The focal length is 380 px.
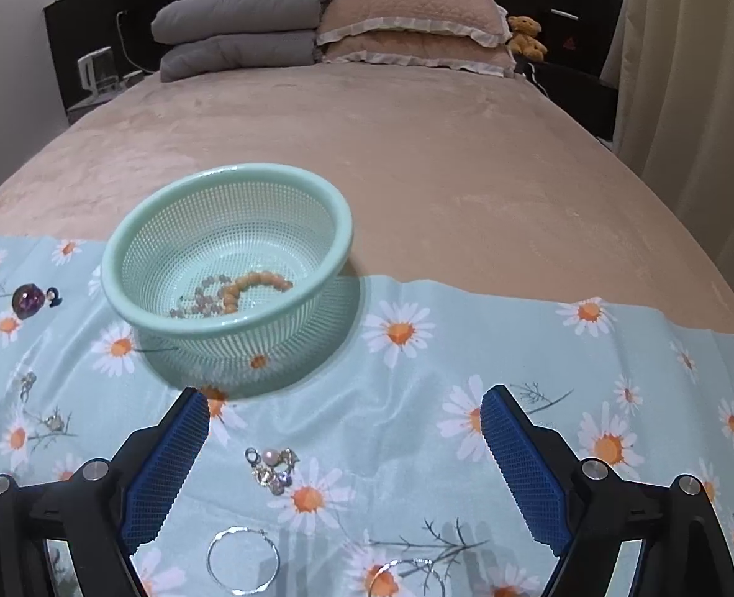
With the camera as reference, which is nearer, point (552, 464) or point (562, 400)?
point (552, 464)

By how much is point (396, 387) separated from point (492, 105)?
775mm

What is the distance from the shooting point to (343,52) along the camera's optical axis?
1.14 m

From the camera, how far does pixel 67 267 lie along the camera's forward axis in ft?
1.15

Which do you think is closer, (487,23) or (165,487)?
(165,487)

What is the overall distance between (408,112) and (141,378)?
67.8 centimetres

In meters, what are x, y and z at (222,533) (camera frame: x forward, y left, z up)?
(0.191, 0.086, -0.146)

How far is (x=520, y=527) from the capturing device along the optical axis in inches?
7.69

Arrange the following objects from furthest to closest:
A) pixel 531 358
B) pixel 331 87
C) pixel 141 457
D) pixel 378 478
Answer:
pixel 331 87, pixel 531 358, pixel 378 478, pixel 141 457

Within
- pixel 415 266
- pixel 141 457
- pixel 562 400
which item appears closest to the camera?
pixel 141 457

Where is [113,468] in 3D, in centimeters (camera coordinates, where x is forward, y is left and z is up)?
(6.5, 5.5, -3.8)

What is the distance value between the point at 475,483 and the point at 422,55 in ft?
4.31

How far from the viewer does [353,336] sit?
0.30m

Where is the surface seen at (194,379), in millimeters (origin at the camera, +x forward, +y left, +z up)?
(269, 132, -64)

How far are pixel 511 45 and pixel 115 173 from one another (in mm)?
1480

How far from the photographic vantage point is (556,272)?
36.3cm

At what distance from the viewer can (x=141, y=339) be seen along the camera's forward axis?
0.29 m

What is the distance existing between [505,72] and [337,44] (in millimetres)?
591

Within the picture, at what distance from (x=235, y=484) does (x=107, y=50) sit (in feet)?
6.28

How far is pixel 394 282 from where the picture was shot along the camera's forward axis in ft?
1.11

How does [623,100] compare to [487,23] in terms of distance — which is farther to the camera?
[623,100]

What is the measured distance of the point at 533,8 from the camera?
3.957 ft

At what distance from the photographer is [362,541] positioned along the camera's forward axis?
0.643 feet
